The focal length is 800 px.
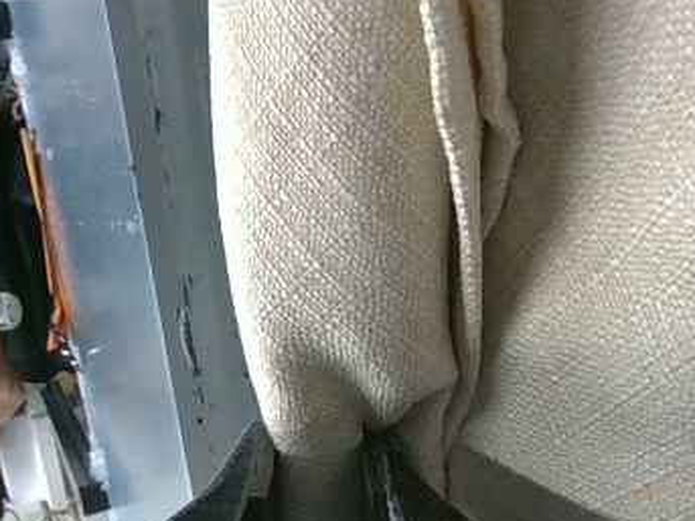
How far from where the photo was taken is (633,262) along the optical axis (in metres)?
0.10

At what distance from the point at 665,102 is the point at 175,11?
191 mm

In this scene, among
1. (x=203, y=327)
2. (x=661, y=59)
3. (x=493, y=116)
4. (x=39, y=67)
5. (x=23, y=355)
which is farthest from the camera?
(x=23, y=355)

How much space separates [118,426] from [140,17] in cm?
31.8

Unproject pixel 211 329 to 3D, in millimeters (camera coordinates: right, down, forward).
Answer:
(-47, 24, 272)

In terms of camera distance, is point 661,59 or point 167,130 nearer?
point 661,59

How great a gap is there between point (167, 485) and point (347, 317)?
0.32m

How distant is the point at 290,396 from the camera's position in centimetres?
12.2

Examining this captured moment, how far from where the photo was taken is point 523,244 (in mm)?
115

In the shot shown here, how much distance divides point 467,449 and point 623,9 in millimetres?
77

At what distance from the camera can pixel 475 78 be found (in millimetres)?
110

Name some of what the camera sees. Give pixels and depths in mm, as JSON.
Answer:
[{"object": "cloth", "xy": [319, 256], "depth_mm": 113}]

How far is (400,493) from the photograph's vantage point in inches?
4.25

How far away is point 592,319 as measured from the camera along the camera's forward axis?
0.342 feet

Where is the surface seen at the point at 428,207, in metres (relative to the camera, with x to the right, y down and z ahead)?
(0.011, -0.007, 0.111)

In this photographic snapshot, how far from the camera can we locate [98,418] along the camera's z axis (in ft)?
2.04

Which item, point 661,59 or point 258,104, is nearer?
point 661,59

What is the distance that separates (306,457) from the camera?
125 mm
